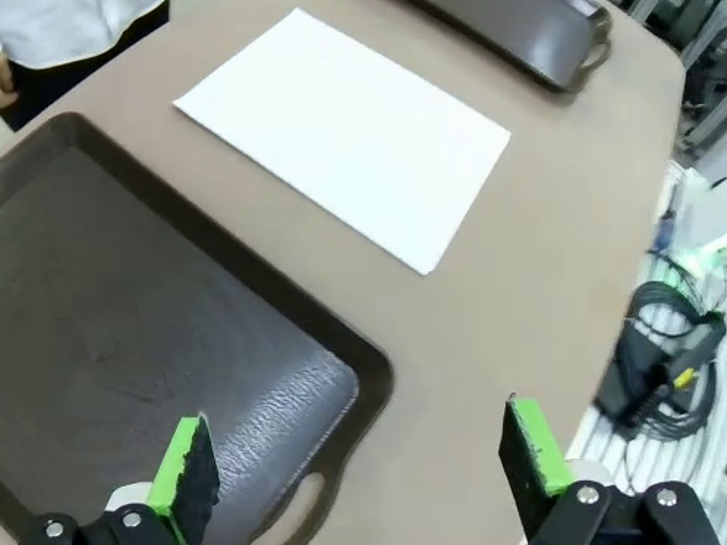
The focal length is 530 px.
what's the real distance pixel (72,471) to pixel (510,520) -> Best guess: 0.346m.
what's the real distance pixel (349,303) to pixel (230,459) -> Best guess: 0.161m.
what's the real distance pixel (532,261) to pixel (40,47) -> Best guess: 0.670m.
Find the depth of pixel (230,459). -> The camera is 0.362m from pixel (230,459).
